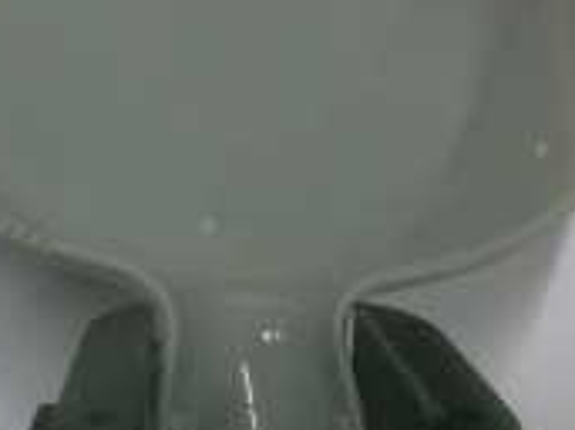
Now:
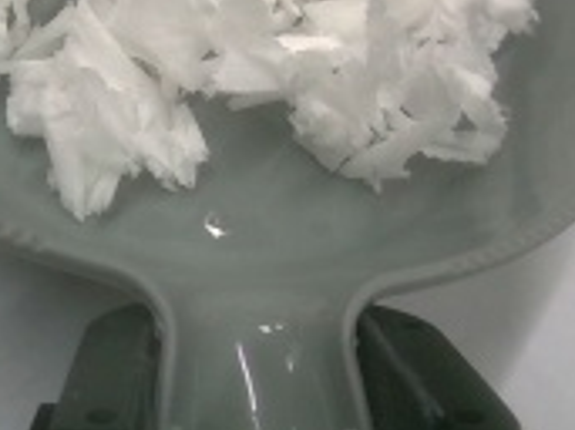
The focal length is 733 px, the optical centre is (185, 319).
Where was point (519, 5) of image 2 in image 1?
out of view
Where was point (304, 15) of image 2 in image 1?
out of view
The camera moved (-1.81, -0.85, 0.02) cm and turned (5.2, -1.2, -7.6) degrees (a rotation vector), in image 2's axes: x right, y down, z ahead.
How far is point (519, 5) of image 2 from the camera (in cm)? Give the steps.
Same point in image 1: out of view, so can't triangulate
Estimated depth ≈ 14.6 cm
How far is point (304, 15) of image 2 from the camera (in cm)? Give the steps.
Same point in image 1: out of view, so can't triangulate
Estimated depth ≈ 14.8 cm
